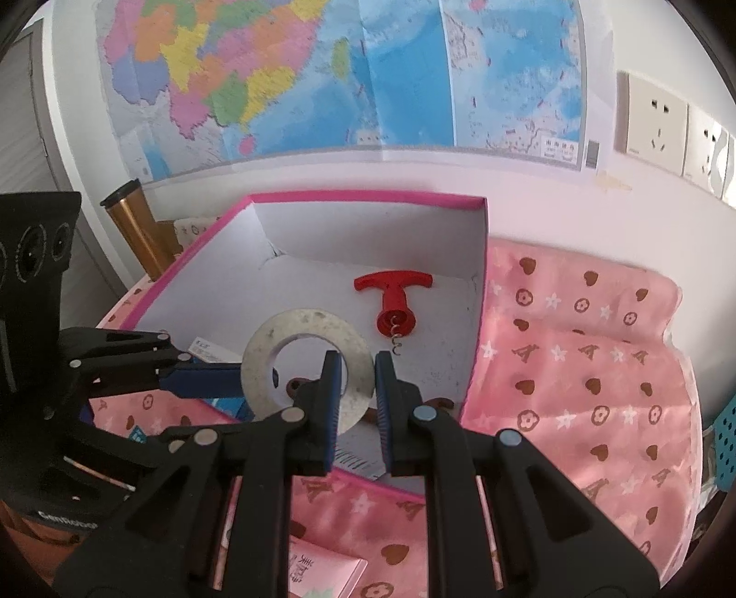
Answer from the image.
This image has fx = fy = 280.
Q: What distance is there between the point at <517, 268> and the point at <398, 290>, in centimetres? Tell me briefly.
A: The point at <517, 268> and the point at <398, 290> are 13.0 cm apart.
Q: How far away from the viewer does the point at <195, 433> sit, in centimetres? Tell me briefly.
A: Relative to the camera, the point at <195, 433> sits at a depth of 6.4 cm.
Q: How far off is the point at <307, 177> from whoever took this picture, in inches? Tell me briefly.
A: From the viewpoint of this photo, the point at <307, 177> is 13.2 in away.
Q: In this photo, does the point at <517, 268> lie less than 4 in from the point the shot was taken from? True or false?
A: false
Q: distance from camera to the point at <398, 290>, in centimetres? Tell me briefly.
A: From the lens, the point at <398, 290> is about 28.1 cm away.
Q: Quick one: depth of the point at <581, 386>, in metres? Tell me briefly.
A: The distance from the camera to the point at <581, 386> is 0.187 m.
